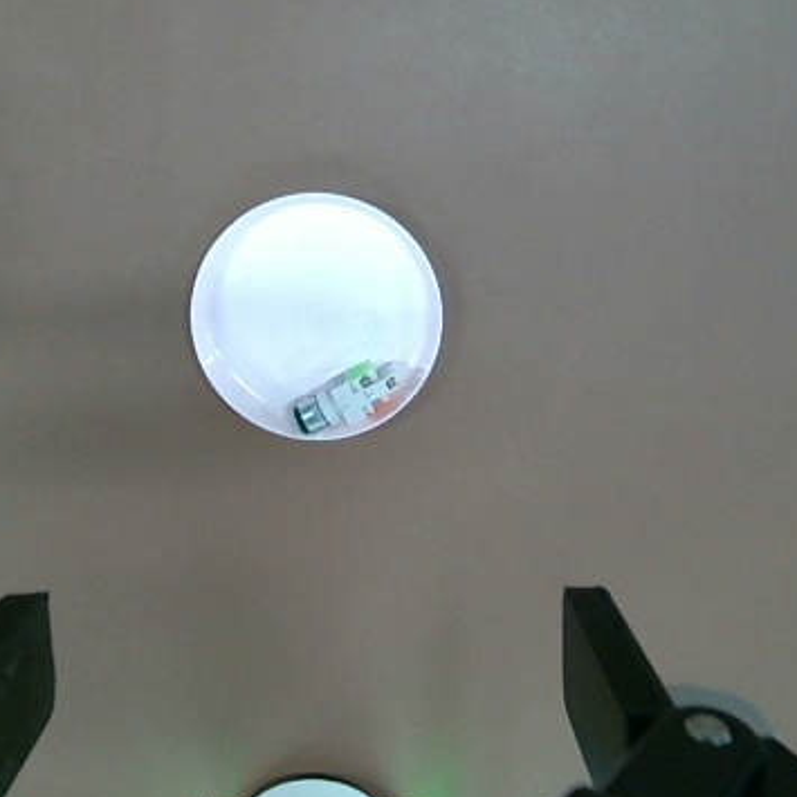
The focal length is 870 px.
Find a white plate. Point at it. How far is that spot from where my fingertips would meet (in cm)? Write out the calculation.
Where the fingertips would meet: pixel (306, 607), depth ~ 16.4 cm
White plate: pixel (310, 286), depth ~ 64.8 cm
Forward = object depth - fingertip depth = 64.8 - 16.4 = 48.4 cm
Right of the fingertips ~ -2.9 cm
Down from the fingertips ~ -6.3 cm
Total distance = sqrt(forward**2 + right**2 + down**2) = sqrt(48.4**2 + (-2.9)**2 + (-6.3)**2) = 48.9 cm
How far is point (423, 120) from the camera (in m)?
0.631
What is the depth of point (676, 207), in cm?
63.9
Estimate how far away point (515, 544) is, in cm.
68.2
